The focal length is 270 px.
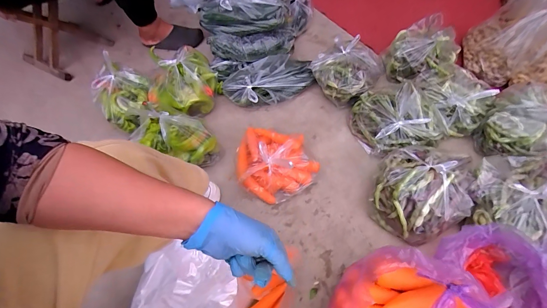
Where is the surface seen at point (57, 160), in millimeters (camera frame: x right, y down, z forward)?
(-219, 7, 272)

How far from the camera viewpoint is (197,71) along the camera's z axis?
1.087 meters

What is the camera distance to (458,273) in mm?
391

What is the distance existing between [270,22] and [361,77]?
0.449 m

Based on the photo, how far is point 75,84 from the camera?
1320 millimetres

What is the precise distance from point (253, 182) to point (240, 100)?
0.384 meters

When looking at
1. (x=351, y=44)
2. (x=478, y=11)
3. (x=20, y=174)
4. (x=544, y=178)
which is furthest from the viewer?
(x=478, y=11)

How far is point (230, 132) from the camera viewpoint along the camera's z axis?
1.048m

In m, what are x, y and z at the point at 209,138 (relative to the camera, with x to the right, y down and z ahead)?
(-0.207, -0.049, 0.863)

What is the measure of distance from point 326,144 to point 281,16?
1.835ft

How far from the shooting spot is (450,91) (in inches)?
33.40

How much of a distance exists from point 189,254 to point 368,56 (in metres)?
0.880

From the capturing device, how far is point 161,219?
0.926 feet

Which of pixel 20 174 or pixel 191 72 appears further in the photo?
pixel 191 72

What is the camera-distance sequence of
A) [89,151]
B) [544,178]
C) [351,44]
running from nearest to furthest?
1. [89,151]
2. [544,178]
3. [351,44]

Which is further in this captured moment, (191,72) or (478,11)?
(478,11)

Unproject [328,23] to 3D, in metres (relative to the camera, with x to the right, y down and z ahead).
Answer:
(0.287, -0.678, 1.390)

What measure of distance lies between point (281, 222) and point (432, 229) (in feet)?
1.300

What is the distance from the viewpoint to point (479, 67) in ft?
3.255

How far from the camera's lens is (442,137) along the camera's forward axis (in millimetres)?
774

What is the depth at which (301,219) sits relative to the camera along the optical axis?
80.1 cm

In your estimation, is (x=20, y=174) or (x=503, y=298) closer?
(x=20, y=174)

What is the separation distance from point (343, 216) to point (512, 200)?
0.407 meters
